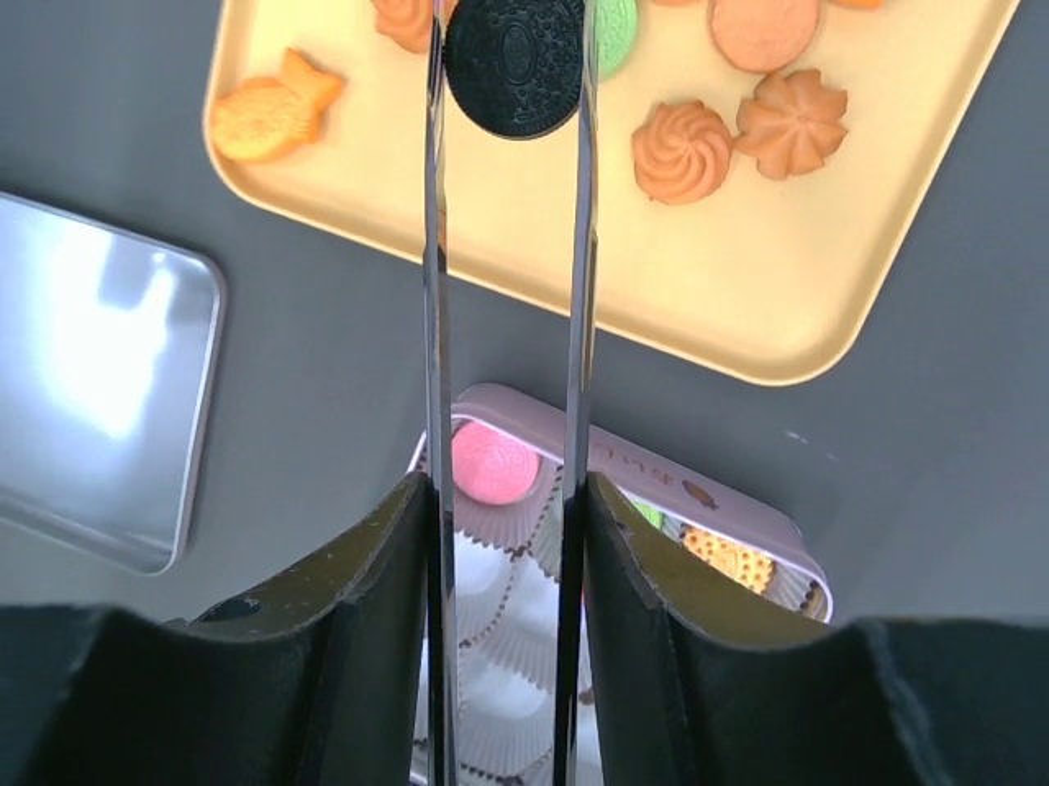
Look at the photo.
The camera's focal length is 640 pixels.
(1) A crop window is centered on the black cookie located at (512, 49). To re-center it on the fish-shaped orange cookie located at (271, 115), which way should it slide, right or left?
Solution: left
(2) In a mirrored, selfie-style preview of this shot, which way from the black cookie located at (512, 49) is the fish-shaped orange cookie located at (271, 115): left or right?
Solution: right
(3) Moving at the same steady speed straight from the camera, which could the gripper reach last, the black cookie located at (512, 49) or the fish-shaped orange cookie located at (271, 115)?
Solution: the fish-shaped orange cookie
